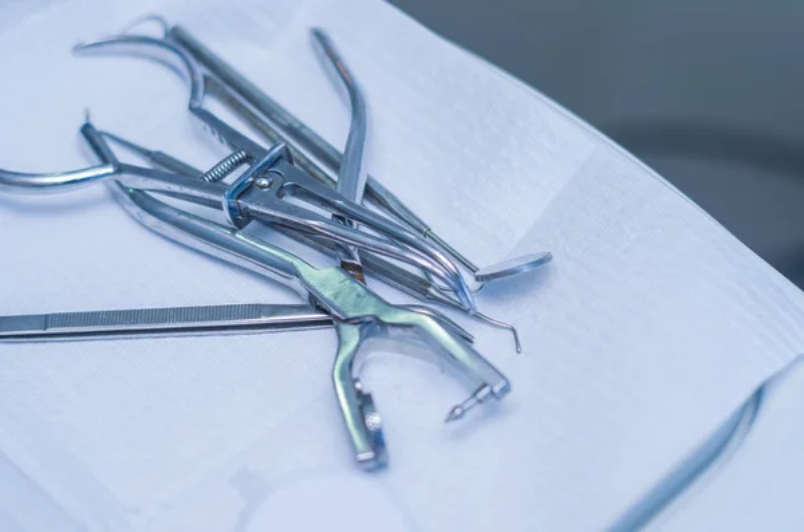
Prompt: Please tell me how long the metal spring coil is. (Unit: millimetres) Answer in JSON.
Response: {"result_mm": 18}

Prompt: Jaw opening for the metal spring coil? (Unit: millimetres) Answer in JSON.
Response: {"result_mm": 5}

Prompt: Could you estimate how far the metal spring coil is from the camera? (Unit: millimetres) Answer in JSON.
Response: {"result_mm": 450}

